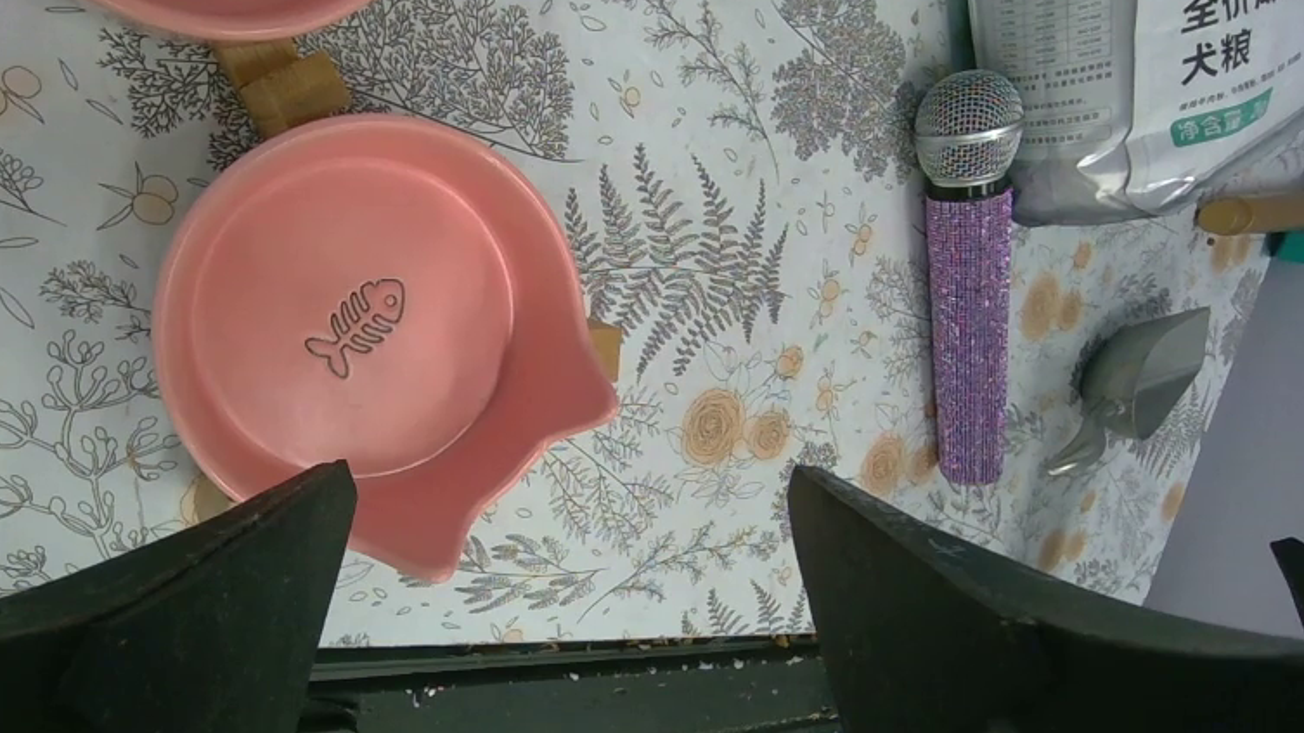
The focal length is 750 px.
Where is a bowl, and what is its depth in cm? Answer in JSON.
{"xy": [373, 337], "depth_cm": 24.4}
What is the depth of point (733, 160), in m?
0.338
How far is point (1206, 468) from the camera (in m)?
0.731
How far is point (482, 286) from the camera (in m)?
0.258
